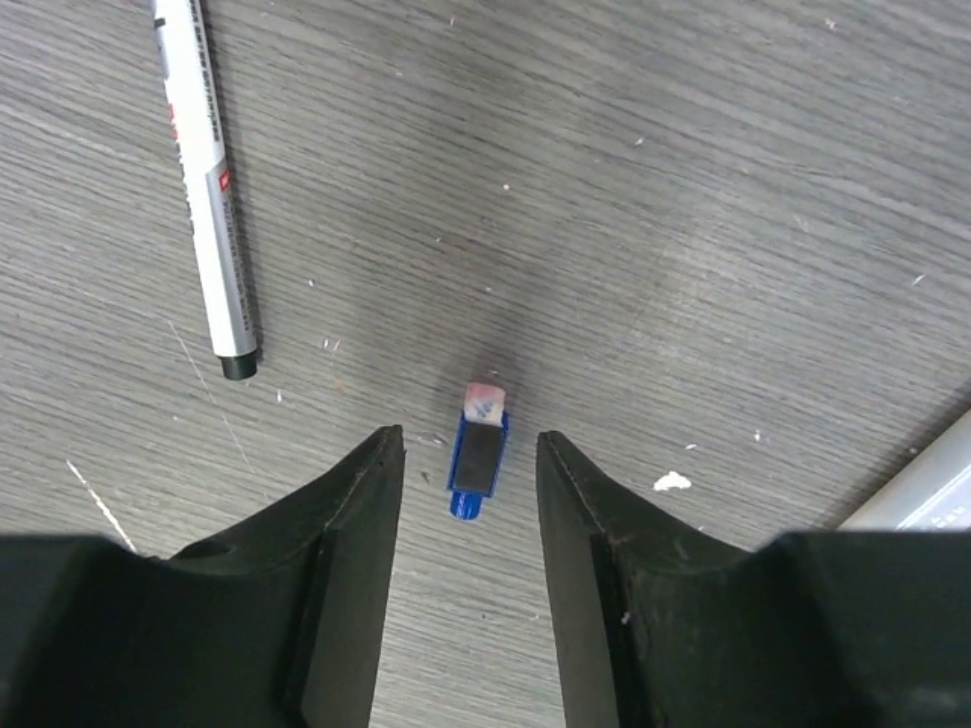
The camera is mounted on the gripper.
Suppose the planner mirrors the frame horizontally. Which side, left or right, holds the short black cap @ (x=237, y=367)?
right
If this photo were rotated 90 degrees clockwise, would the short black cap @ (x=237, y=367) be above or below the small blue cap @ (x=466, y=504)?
above
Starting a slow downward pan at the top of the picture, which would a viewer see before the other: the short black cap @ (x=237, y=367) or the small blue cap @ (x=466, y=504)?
the short black cap
